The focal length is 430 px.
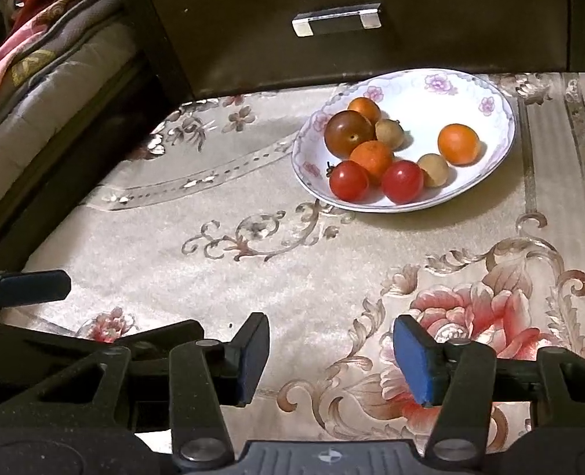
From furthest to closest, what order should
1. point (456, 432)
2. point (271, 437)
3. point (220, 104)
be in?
point (220, 104) > point (271, 437) > point (456, 432)

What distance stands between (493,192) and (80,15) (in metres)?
0.50

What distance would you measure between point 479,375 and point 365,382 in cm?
16.6

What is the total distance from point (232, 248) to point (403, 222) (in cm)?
13.6

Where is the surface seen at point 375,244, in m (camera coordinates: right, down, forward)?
(0.058, 0.005, 0.296)

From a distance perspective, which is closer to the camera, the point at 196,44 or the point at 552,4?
the point at 552,4

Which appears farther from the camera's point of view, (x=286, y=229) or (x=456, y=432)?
(x=286, y=229)

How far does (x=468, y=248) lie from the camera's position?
0.26 metres

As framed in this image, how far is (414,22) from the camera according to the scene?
1.171ft

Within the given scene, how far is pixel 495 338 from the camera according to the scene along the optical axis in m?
0.22

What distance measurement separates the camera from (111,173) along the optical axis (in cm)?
47.1

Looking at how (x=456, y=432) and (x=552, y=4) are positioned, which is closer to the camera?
(x=456, y=432)

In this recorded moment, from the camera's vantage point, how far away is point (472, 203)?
0.29 m

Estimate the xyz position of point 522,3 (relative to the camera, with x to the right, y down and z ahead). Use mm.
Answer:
(199, -207, 298)

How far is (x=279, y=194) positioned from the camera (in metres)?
0.37

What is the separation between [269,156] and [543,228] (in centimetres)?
25.6

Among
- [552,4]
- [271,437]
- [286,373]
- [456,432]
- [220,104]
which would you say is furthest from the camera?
[220,104]

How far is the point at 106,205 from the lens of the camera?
438 millimetres

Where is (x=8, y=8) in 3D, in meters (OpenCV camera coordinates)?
(-0.503, -0.381, 0.542)

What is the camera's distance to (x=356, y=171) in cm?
29.7

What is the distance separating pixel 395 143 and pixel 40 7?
49.3 cm

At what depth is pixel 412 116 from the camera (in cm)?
36.1

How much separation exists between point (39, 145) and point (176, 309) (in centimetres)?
25.7
